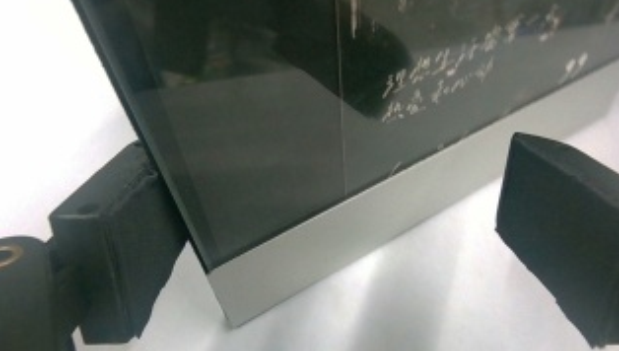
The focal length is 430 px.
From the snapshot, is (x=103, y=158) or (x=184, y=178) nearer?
(x=184, y=178)

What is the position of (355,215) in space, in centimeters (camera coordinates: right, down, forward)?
(1.2, 1.0, 10.6)

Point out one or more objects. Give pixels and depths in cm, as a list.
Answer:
- silver bottom strip (414,208): 12.4 cm

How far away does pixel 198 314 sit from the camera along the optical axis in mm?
118

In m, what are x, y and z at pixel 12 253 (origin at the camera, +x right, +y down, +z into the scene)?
(-0.047, 0.012, 0.068)

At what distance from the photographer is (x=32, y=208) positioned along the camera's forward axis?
13.5cm

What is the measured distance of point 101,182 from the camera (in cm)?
7.7

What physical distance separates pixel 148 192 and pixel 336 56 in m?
0.041

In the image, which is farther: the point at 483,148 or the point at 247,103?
the point at 483,148

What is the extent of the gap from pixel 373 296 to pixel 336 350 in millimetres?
18

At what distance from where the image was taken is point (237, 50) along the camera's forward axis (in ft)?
0.214

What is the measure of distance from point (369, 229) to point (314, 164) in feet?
0.112

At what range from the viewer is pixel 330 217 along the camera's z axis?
0.331 feet

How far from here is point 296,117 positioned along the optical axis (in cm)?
7.9

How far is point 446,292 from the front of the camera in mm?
124

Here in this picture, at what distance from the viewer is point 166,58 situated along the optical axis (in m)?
0.061

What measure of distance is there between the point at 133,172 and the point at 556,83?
119 millimetres
